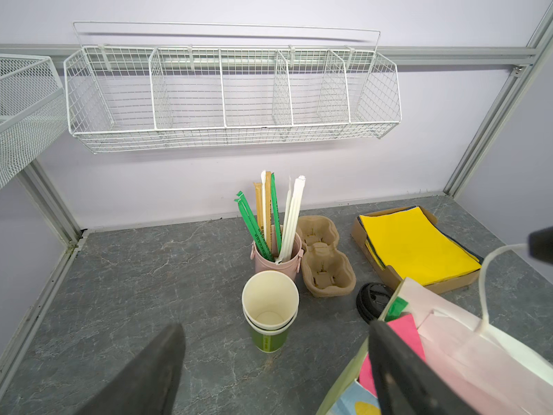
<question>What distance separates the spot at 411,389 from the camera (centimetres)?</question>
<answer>6.6 centimetres</answer>
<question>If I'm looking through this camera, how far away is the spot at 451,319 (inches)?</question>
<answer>8.6 inches</answer>
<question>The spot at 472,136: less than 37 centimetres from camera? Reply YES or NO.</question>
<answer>NO</answer>
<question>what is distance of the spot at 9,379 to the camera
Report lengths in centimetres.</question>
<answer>37.5 centimetres</answer>
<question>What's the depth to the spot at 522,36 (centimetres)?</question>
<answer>57.1 centimetres</answer>
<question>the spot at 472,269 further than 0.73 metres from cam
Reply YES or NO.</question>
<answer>NO</answer>
